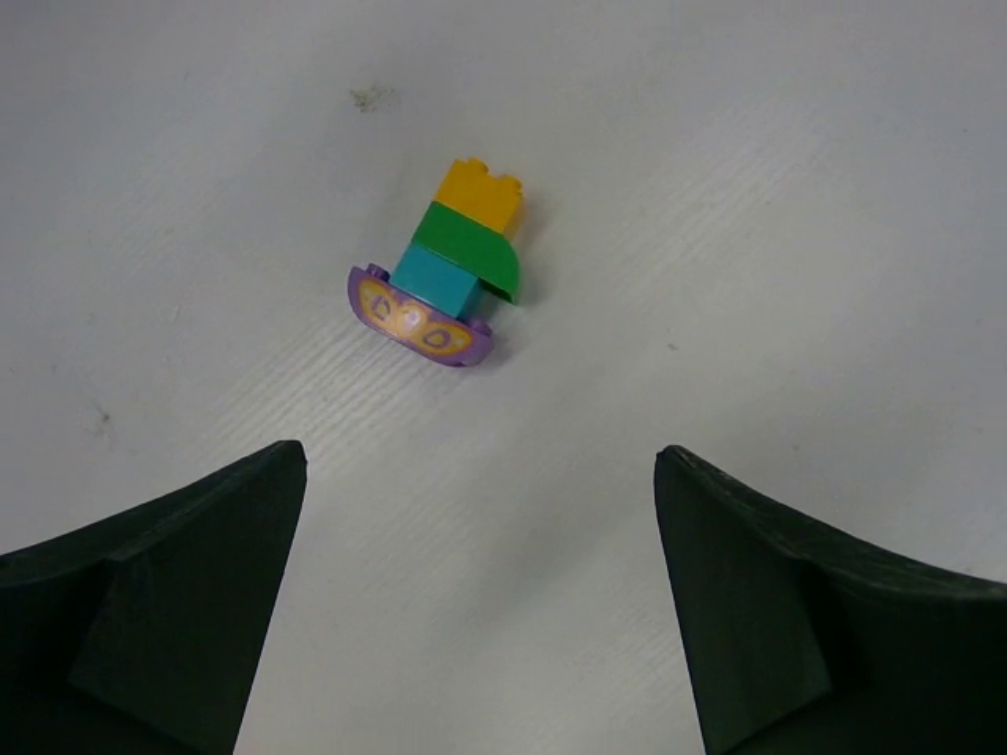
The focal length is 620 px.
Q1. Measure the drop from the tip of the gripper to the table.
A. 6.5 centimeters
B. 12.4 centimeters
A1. B

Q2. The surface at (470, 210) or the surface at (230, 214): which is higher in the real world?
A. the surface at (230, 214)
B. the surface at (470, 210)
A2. B

